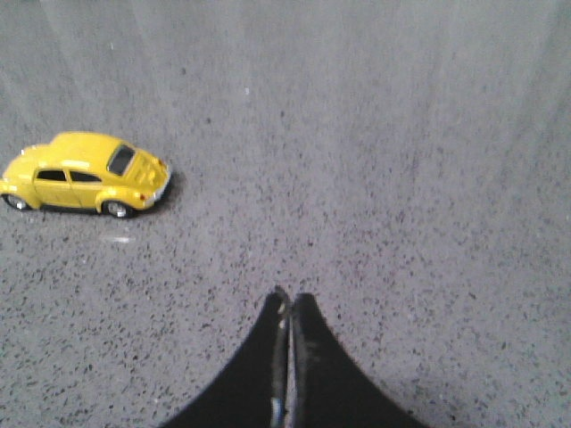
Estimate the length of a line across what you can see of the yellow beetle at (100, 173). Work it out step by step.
True size: about 10.1 cm
Opposite edges: (7, 167), (168, 179)
Size in the image = sqrt((168 - 7)^2 + (179 - 167)^2) = 161 px
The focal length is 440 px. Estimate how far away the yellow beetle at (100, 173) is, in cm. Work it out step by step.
Distance from the camera = focal length * true size / size in the image = 440 * 10.1 / 161 = 27.6 cm
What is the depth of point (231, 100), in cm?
37.2
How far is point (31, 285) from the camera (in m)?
0.245
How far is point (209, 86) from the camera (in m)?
0.390
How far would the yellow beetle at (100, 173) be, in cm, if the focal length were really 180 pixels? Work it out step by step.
Distance from the camera = focal length * true size / size in the image = 180 * 10.1 / 161 = 11.3 cm
